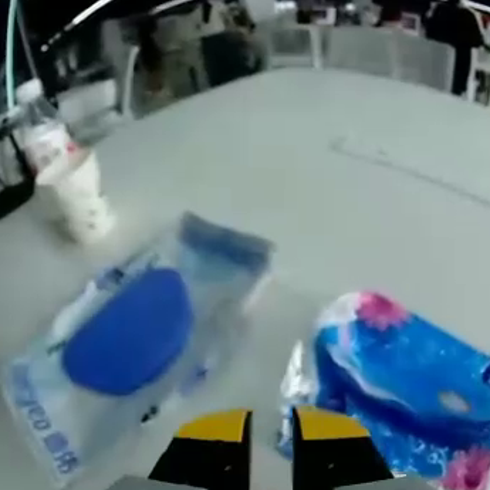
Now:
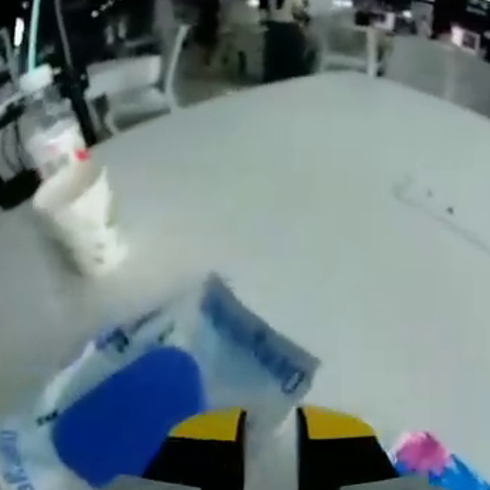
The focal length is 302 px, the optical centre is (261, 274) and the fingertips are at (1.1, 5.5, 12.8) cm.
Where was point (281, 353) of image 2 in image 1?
[242, 246]
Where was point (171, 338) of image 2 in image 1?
[158, 263]
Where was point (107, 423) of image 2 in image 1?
[110, 335]
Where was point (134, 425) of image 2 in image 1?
[134, 334]
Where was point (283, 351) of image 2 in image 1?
[244, 244]
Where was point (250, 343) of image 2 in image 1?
[220, 248]
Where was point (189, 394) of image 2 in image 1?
[176, 299]
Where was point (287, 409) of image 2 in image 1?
[253, 286]
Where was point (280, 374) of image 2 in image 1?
[244, 261]
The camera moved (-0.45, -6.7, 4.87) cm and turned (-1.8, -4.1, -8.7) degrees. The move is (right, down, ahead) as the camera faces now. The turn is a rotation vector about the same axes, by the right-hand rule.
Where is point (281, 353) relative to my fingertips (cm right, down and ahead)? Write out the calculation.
Same point in image 1: (242, 246)
Lens distortion: small
With the camera's turn undone = (242, 246) rotated by (1.8, 4.1, 8.7) degrees = (269, 236)
Shift in y = 236 - 353 = -117 px
Pixels from centre = 236 - 274 = -38 px
Depth = (focal length * move down - pixels from centre * move ahead) / shift = (302 * (-6.7) - (-38) * 4.87) / (-117) = (-2023.4 - (-185.06)) / (-117) = -1838.34 / (-117) = 15.7 cm
Right of the camera = (x - centre x) * depth / focal length = (281 - 261) * 15.7 / 302 = 1.0 cm
Down from the camera = (y - centre y) * depth / focal length = (353 - 274) * 15.7 / 302 = 4.1 cm
Offset = (right, down, depth) - fingertips = (1.0, 4.1, 15.7) - (1.1, 5.5, 12.8) = (-0.1, -1.4, 2.9) cm
Between the fingers? no
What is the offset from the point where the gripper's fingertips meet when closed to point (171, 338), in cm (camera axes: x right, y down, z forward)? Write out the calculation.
Same point in image 1: (158, 263)
Lens distortion: small
With the camera's turn undone = (158, 263) rotated by (1.8, 4.1, 8.7) degrees = (185, 240)
Shift in y = 240 - 338 = -98 px
Pixels from centre = 240 - 274 = -34 px
Depth = (focal length * move down - pixels from centre * move ahead) / shift = (302 * (-6.7) - (-34) * 4.87) / (-98) = (-2023.4 - (-165.58)) / (-98) = -1857.82 / (-98) = 19.0 cm
Right of the camera ≈ -5.9 cm
Down from the camera ≈ 4.2 cm
Offset = (right, down, depth) - fingertips = (-5.9, 4.2, 19.0) - (1.1, 5.5, 12.8) = (-7.0, -1.3, 6.2) cm
Between the fingers? no
